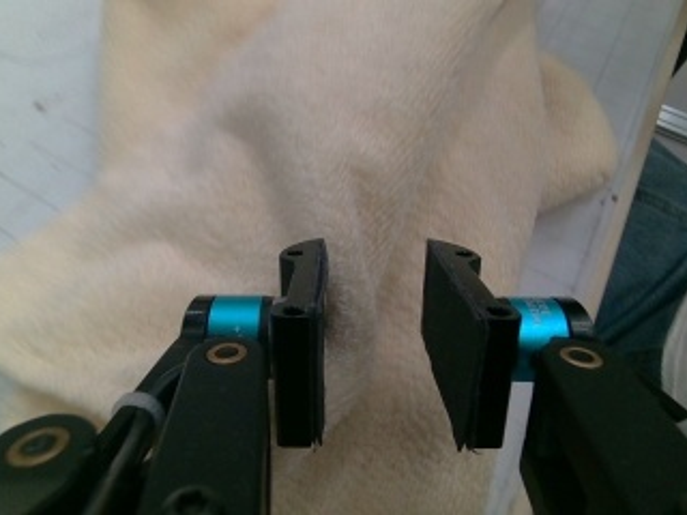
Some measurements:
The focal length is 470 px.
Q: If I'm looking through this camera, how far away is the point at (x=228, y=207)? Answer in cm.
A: The depth is 16.4 cm.
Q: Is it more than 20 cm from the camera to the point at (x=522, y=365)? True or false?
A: False
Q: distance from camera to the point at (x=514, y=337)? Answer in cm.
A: It's about 7.6 cm away.
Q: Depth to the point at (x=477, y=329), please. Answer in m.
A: Maybe 0.077 m.
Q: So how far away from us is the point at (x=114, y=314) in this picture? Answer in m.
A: 0.151 m from the camera.
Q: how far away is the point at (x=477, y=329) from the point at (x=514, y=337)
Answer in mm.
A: approx 6 mm
